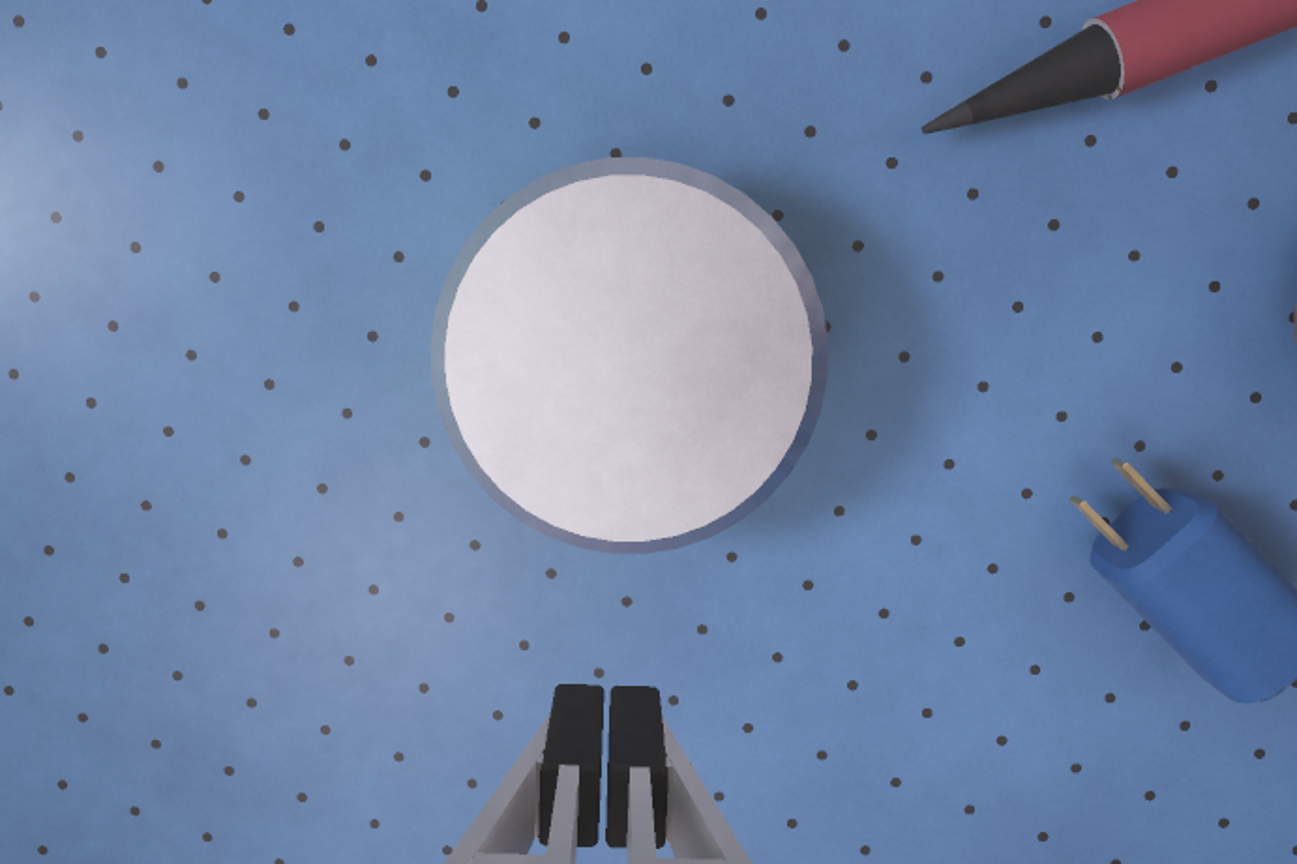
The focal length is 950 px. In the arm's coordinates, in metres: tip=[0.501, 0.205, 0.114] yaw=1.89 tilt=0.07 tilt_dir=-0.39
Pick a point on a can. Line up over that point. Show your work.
Can: pixel (628, 355)
Spot straight below the gripper: (632, 520)
Offset right in the image: about -0.002 m
Offset up in the image: about 0.046 m
Image right, in the arm's axes = (cos(yaw), sin(yaw)) = (cos(1.89), sin(1.89)) = (-0.314, 0.949)
Image up, in the arm's axes = (-sin(yaw), cos(yaw)) = (-0.949, -0.314)
Move = offset right * image right + offset up * image up = -0.002 * (-0.314, 0.949) + 0.046 * (-0.949, -0.314) = (-0.043, -0.016) m
Target = tip + move = (0.501, 0.205) + (-0.043, -0.016) = (0.458, 0.189) m
Distance to move = sqrt((-0.043)^2 + (-0.016)^2) = 0.046 m
Lined up before the move (within 0.02 m)? 0.046 >= 0.02, so no
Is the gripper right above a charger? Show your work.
Charger: pixel (1207, 591)
Spot straight below the gripper: (632, 520)
Offset right in the image: about 0.127 m
Offset up in the image: about -0.003 m
Image right, in the arm's axes = (cos(yaw), sin(yaw)) = (cos(1.89), sin(1.89)) = (-0.314, 0.949)
Image up, in the arm's axes = (-sin(yaw), cos(yaw)) = (-0.949, -0.314)
Move = offset right * image right + offset up * image up = 0.127 * (-0.314, 0.949) + (-0.003) * (-0.949, -0.314) = (-0.037, 0.121) m
Target = tip + move = (0.501, 0.205) + (-0.037, 0.121) = (0.464, 0.326) m
Distance to move = sqrt((-0.037)^2 + 0.121^2) = 0.127 m
Lined up (within 0.02 m)? 0.127 >= 0.02, so no
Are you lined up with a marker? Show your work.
Marker: pixel (1162, 36)
Spot straight below the gripper: (632, 520)
Offset right in the image: about 0.109 m
Offset up in the image: about 0.116 m
Image right, in the arm's axes = (cos(yaw), sin(yaw)) = (cos(1.89), sin(1.89)) = (-0.314, 0.949)
Image up, in the arm's axes = (-sin(yaw), cos(yaw)) = (-0.949, -0.314)
Move = offset right * image right + offset up * image up = 0.109 * (-0.314, 0.949) + 0.116 * (-0.949, -0.314) = (-0.144, 0.067) m
Target = tip + move = (0.501, 0.205) + (-0.144, 0.067) = (0.357, 0.272) m
Distance to move = sqrt((-0.144)^2 + 0.067^2) = 0.159 m
Lined up (within 0.02 m)? 0.159 >= 0.02, so no
